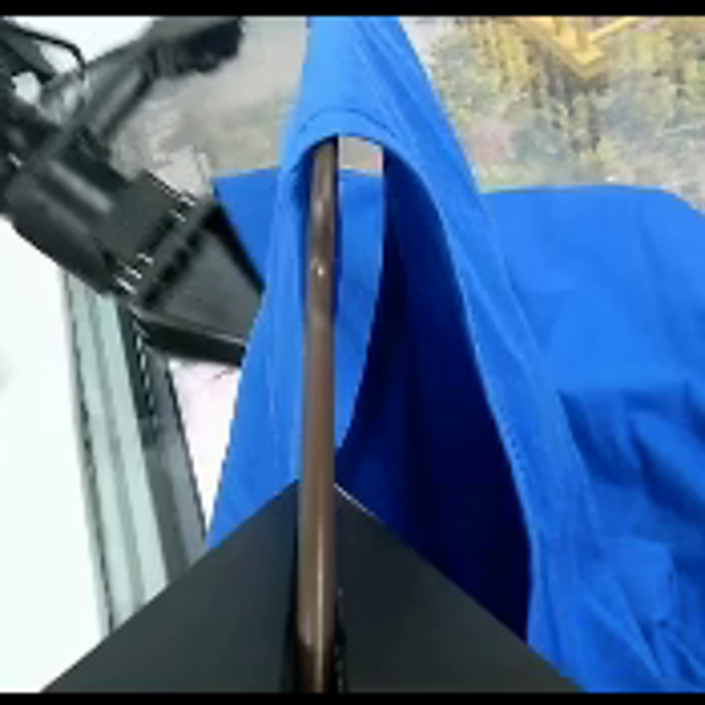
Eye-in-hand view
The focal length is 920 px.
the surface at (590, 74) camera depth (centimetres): 75.6
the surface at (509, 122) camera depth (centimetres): 74.4
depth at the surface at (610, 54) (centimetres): 76.5
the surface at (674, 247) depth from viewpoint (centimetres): 59.6
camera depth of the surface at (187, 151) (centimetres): 87.7
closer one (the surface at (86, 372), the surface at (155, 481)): surface at (155, 481)
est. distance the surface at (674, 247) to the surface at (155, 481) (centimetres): 36.6
